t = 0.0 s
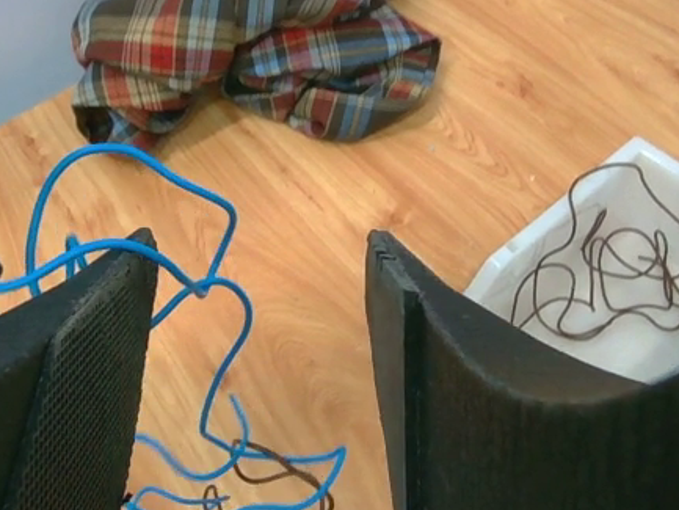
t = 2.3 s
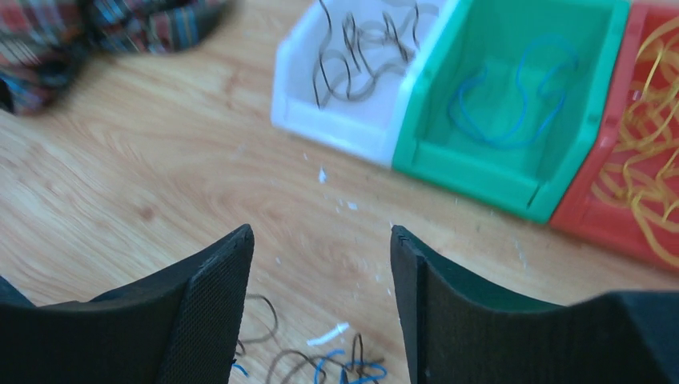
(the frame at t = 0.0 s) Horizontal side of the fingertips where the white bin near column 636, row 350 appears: right
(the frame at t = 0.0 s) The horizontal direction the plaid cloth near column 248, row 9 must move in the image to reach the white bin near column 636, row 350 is right.
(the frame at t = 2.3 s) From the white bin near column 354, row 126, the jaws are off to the left as seen in the photo.
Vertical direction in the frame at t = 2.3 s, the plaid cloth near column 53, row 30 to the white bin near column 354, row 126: down.
